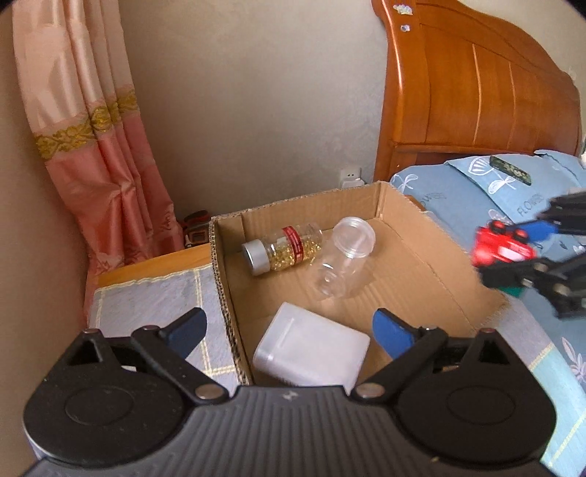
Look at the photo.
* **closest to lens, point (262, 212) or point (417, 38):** Point (262, 212)
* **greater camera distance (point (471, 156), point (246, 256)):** Point (471, 156)
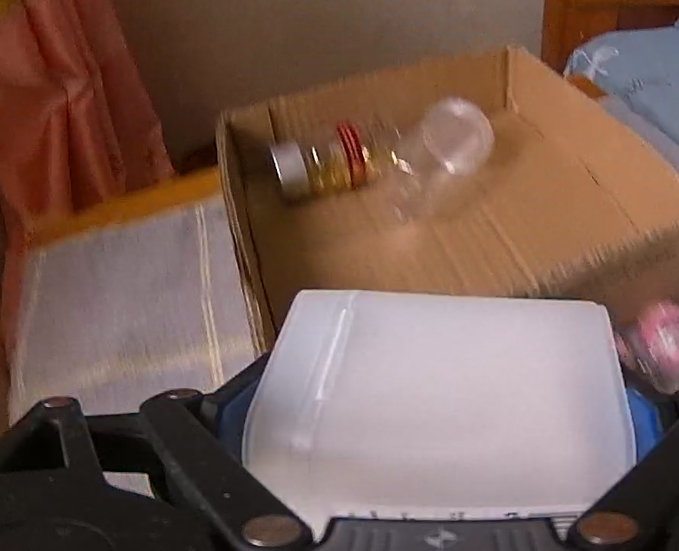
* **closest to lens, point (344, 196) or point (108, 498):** Point (108, 498)
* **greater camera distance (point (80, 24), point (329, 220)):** Point (80, 24)
